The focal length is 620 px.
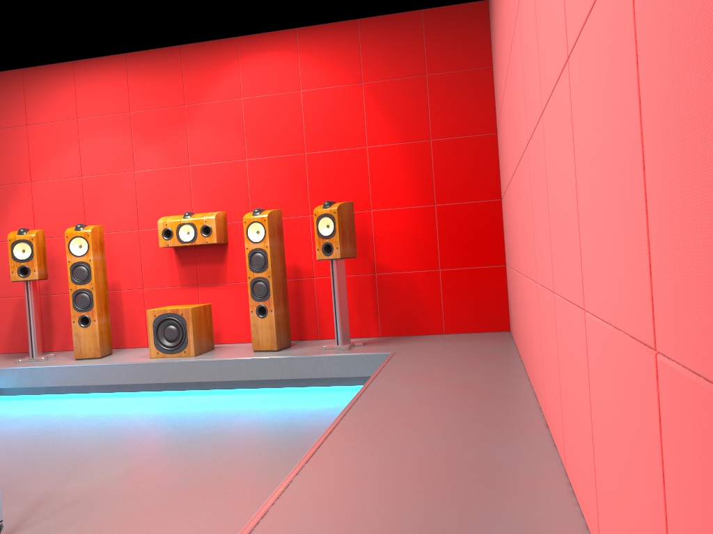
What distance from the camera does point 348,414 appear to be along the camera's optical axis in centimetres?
253

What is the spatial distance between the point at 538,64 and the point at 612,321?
1.00 m

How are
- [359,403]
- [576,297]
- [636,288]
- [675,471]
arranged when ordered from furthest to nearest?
[359,403] → [576,297] → [636,288] → [675,471]

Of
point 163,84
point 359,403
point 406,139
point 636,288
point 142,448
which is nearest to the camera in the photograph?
point 636,288

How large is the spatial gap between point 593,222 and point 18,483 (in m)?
2.71

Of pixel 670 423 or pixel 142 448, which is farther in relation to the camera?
pixel 142 448

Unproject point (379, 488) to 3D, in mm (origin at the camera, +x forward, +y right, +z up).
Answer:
(1696, 64, -609)

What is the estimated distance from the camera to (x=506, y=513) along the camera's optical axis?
1.48 metres

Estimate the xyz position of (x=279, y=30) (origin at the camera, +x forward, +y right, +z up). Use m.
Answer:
(4.95, -0.62, 1.89)

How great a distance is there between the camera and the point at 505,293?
4659 millimetres

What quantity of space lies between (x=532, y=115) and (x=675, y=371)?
1.47 m

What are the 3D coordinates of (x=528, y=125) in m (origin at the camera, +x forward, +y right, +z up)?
(2.12, 0.59, 0.49)

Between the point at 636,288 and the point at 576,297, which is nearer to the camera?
the point at 636,288

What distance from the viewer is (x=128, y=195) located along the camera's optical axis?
206 inches

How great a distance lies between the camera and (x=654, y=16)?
2.13ft

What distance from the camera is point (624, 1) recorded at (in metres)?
0.76

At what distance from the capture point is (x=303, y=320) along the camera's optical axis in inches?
196

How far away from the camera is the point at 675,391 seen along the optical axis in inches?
26.1

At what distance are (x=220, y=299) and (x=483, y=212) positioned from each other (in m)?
2.24

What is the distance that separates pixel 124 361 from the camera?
4.49 metres

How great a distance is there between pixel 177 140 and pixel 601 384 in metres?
4.65

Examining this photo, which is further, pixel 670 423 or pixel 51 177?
pixel 51 177

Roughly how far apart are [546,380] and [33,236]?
424 centimetres
